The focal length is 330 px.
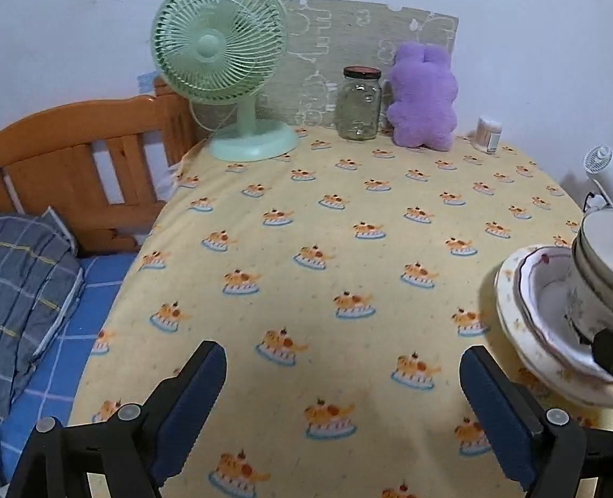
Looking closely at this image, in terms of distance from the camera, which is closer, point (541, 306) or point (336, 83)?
point (541, 306)

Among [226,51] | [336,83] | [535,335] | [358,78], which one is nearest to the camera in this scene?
[535,335]

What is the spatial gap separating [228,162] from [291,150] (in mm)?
115

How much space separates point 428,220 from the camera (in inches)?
16.28

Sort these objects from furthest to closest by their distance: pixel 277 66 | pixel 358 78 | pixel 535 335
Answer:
1. pixel 358 78
2. pixel 277 66
3. pixel 535 335

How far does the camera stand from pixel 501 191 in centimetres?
47.9

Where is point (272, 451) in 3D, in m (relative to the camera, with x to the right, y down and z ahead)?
(-0.028, 0.144, 0.203)

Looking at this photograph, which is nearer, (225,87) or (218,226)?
(218,226)

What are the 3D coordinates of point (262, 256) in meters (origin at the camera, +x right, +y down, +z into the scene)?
(-0.049, 0.008, 0.361)

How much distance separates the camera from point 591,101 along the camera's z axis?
0.566 metres

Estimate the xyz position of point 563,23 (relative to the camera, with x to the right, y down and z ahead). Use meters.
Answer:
(0.580, -0.545, 0.453)

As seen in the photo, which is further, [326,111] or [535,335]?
[326,111]

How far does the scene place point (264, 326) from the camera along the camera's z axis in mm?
289

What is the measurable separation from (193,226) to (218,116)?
377mm

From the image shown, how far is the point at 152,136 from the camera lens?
2.225 ft

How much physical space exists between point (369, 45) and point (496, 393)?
67.4 centimetres

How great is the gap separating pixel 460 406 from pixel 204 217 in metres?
0.364

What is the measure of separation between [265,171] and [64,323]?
2.031 feet

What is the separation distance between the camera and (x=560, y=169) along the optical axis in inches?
27.96

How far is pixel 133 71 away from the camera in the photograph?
0.581 m

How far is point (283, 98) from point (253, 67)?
24.3cm

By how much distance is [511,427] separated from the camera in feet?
0.213

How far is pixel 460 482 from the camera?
0.171 meters
